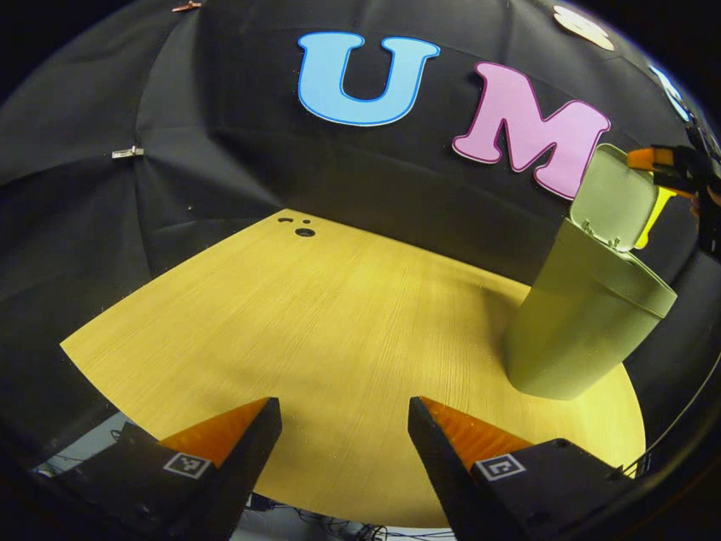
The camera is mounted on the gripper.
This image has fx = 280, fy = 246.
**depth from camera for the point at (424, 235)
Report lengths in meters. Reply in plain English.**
The camera sees the point at (424, 235) at a depth of 0.721 meters.

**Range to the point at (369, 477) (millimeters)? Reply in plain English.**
The point at (369, 477) appears at a camera distance of 215 millimeters.

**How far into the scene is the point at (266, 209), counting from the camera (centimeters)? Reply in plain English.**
In camera coordinates, the point at (266, 209) has a depth of 80.3 centimeters.

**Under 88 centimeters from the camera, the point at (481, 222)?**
yes

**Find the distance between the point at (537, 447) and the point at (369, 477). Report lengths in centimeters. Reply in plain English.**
In the real scene, the point at (537, 447) and the point at (369, 477) are separated by 23.5 centimeters, point to point.

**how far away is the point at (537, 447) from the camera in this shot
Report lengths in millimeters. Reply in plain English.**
The depth of the point at (537, 447) is 68 millimeters.

